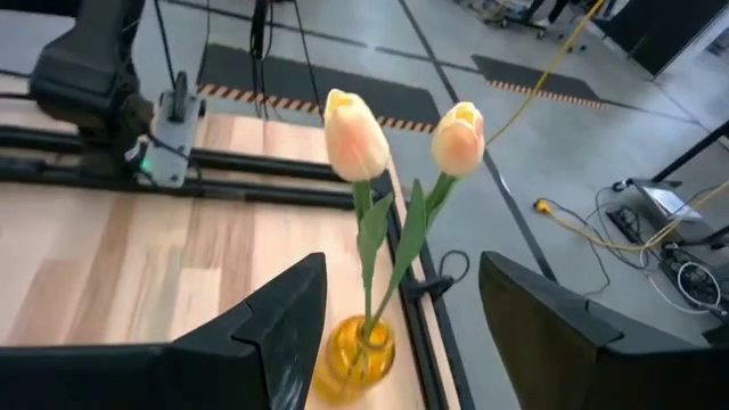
I need the length of the peach bud seen at (358, 148).
1) 0.01 m 2) 0.09 m 3) 0.02 m 4) 0.04 m
Answer: 4)
0.06 m wide hole, the peach bud seen at (358, 148) pass or not
1) No 2) Yes
Answer: 2)
What's the distance between the peach bud seen at (358, 148) and the yellow vase seen at (355, 359)?
1) 0.10 m 2) 0.22 m 3) 0.05 m 4) 0.48 m
Answer: 2)
The peach bud seen at (358, 148) or the yellow vase: which one is farther away from the camera?
1) the peach bud 2) the yellow vase
Answer: 2)
